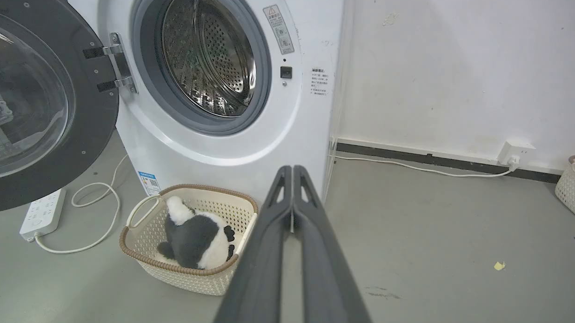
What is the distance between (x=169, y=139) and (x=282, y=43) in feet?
1.34

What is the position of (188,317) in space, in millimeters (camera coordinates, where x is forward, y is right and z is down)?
(515, -226, 357)

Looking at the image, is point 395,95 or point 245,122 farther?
point 395,95

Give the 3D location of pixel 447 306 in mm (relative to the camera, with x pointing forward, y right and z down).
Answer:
(532, 382, 347)

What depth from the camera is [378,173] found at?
956 mm

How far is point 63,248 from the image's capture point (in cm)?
65.9

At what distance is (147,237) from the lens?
0.59 meters

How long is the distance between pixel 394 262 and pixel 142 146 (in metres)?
0.79

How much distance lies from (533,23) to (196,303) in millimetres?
1239

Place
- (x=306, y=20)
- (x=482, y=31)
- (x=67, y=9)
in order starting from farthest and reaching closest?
1. (x=482, y=31)
2. (x=67, y=9)
3. (x=306, y=20)

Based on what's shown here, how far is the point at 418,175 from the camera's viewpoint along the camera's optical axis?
3.071 feet

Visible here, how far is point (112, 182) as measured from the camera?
2.987ft

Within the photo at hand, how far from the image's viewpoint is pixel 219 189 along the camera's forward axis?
0.64 metres

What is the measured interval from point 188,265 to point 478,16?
1093 millimetres

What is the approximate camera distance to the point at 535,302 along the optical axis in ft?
1.72

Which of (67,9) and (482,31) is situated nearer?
(67,9)

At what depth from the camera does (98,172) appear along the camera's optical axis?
978mm

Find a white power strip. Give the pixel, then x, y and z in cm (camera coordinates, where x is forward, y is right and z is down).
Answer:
[42,214], at (73.4, -83.1, 18.2)
